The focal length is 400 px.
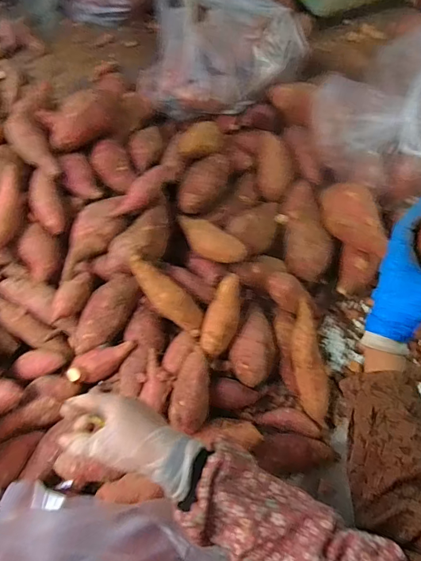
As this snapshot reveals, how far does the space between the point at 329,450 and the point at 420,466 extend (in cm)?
19.4

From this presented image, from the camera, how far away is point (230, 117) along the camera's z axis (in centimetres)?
80.3

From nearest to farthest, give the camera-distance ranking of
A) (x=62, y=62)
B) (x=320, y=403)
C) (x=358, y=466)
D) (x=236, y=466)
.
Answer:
(x=236, y=466) < (x=358, y=466) < (x=320, y=403) < (x=62, y=62)

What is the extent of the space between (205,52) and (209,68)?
1.14 inches

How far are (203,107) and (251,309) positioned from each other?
15.70 inches

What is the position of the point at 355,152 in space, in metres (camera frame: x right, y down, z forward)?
(0.248, -0.220, 0.702)

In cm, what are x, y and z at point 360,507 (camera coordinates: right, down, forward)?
(15.4, 23.4, 42.4)

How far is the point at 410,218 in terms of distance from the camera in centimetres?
45.0

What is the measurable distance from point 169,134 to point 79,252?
1.023ft

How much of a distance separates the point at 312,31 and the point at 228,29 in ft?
1.33

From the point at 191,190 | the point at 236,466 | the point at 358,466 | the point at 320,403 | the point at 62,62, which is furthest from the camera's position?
the point at 62,62

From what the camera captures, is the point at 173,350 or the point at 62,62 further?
the point at 62,62

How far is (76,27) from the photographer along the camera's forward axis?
104.6 centimetres

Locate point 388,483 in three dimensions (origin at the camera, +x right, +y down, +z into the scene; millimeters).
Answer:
(174, 198, 403)

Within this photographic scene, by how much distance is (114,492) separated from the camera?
51.1cm

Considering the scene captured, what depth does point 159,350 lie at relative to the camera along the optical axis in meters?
0.64

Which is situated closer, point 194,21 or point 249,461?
point 249,461

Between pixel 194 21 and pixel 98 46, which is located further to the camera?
pixel 98 46

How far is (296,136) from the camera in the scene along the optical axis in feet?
2.52

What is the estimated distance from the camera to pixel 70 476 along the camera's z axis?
1.766 ft

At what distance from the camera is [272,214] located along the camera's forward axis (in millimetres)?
711

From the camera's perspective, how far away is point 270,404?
2.137 ft

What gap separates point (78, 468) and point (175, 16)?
2.539 ft
